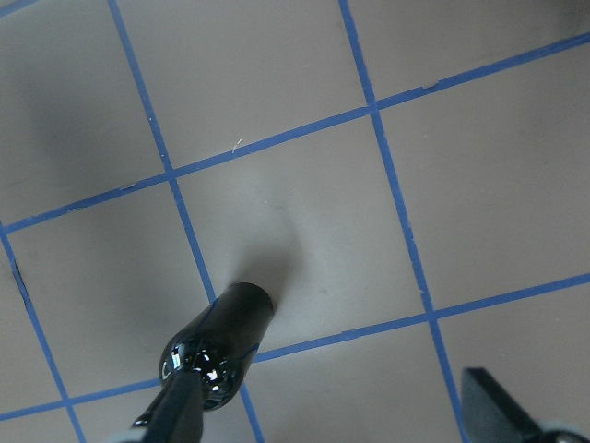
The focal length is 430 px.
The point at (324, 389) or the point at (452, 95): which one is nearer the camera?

Closer: the point at (452, 95)

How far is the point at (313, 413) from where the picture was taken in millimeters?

I'd say 515 millimeters.

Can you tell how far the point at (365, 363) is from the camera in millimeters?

The depth is 496 millimeters.

